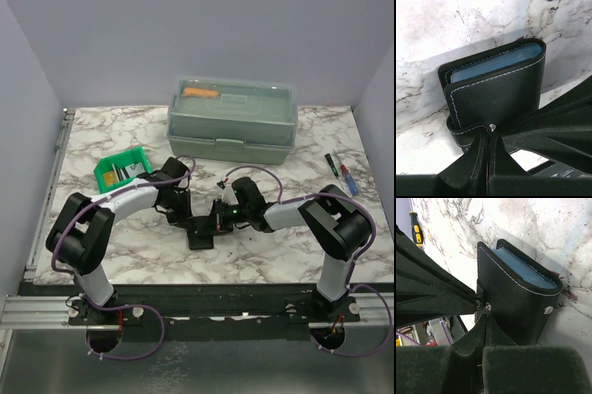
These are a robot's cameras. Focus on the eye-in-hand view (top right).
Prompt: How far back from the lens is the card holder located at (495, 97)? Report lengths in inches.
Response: Approximately 5.4 in.

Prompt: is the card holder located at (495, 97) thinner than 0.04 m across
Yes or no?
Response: No.

